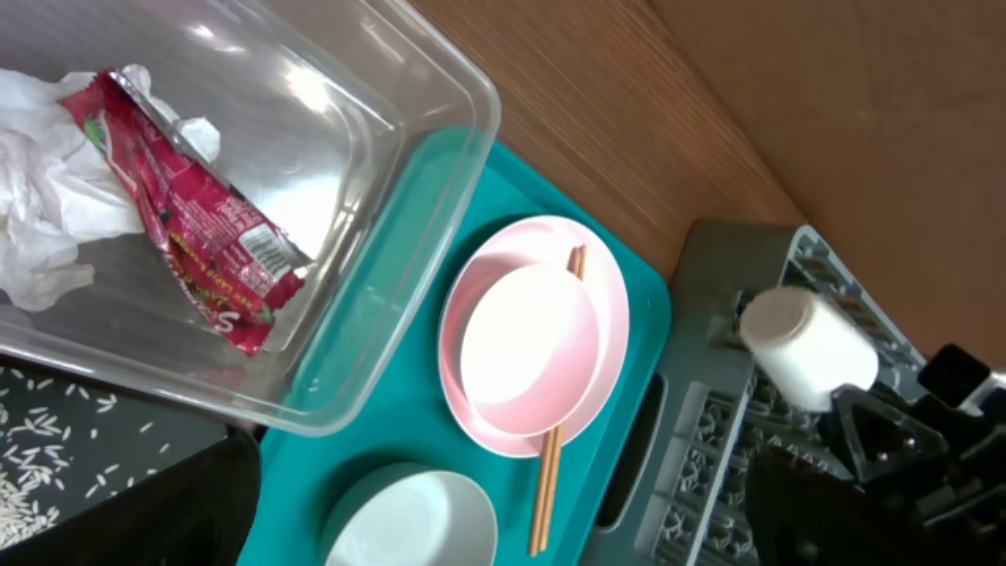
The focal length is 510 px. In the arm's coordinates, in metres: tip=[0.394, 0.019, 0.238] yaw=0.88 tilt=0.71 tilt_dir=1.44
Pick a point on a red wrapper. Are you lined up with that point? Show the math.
Red wrapper: pixel (198, 228)
Where the gripper would land, going straight down: (263, 311)
Offset right in the image: about -0.029 m
Offset up in the image: about 0.044 m
Image right, in the arm's axes = (cos(yaw), sin(yaw)) = (cos(0.88), sin(0.88)) = (0.637, 0.771)
Image up, in the arm's axes = (-sin(yaw), cos(yaw)) = (-0.771, 0.637)
Move = offset right * image right + offset up * image up = -0.029 * (0.637, 0.771) + 0.044 * (-0.771, 0.637) = (-0.052, 0.006) m
Goal = tip + move = (0.394, 0.019) + (-0.052, 0.006) = (0.342, 0.025) m
Length of the move = sqrt((-0.052)^2 + 0.006^2) = 0.052 m
Lined up (within 0.02 m)? 0.052 >= 0.02, so no
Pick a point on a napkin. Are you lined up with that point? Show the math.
Napkin: pixel (38, 187)
Where the gripper would land, going straight down: (263, 311)
Offset right in the image: about -0.086 m
Offset up in the image: about 0.060 m
Image right, in the arm's axes = (cos(yaw), sin(yaw)) = (cos(0.88), sin(0.88)) = (0.637, 0.771)
Image up, in the arm's axes = (-sin(yaw), cos(yaw)) = (-0.771, 0.637)
Move = offset right * image right + offset up * image up = -0.086 * (0.637, 0.771) + 0.060 * (-0.771, 0.637) = (-0.101, -0.028) m
Goal = tip + move = (0.394, 0.019) + (-0.101, -0.028) = (0.293, -0.009) m
Length of the move = sqrt((-0.101)^2 + (-0.028)^2) = 0.105 m
Lined up (within 0.02 m)? 0.105 >= 0.02, so no
